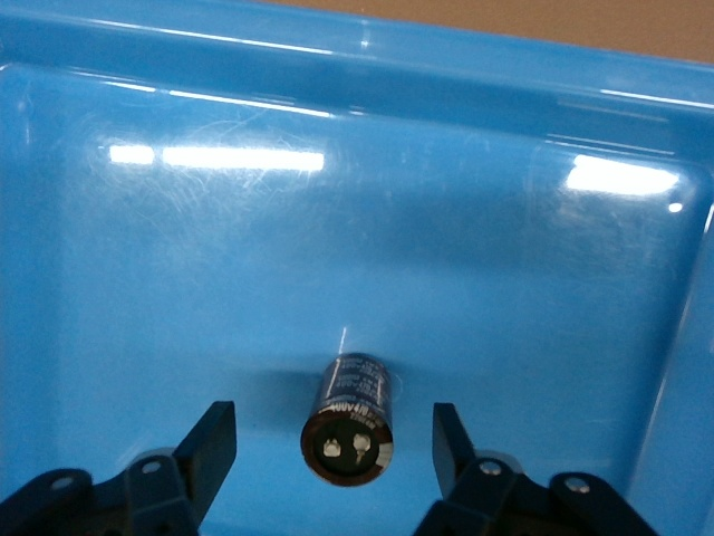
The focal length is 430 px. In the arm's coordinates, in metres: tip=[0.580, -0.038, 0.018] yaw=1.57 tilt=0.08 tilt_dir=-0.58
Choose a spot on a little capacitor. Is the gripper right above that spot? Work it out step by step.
Little capacitor: at (347, 420)
Going straight down, the gripper lands at: (333, 436)
Gap right in the picture ≈ 0.008 m
Gap up in the picture ≈ 0.019 m
Picture right, in the arm's axes = (cos(yaw), sin(yaw)) = (cos(1.57), sin(1.57)) = (0.001, 1.000)
Picture up, in the arm's axes = (-sin(yaw), cos(yaw)) = (-1.000, 0.001)
Move = gap right × picture right + gap up × picture up = 0.008 × (0.001, 1.000) + 0.019 × (-1.000, 0.001) = (-0.019, 0.008) m
Target = tip + move = (0.580, -0.038) + (-0.019, 0.008) = (0.561, -0.030) m
Length of the move = √((-0.019)² + 0.008²) = 0.021 m
Lined up (within 0.02 m)? 0.021 ≥ 0.02, so no
